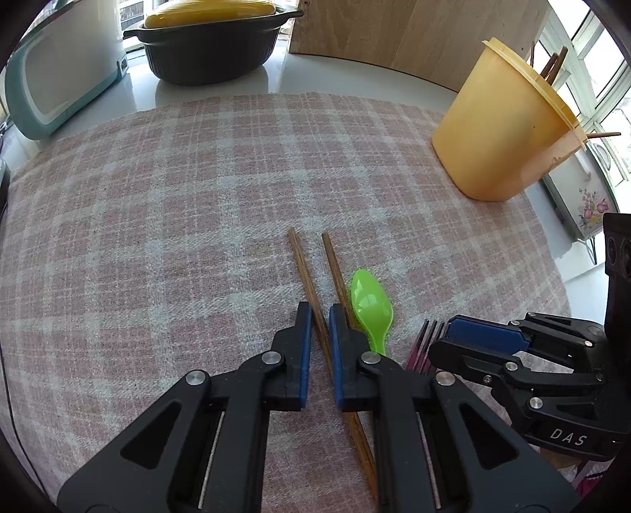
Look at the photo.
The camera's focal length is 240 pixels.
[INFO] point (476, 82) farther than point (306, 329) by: 4.4 cm
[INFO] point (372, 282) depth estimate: 13.8 cm
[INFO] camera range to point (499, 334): 11.3 cm
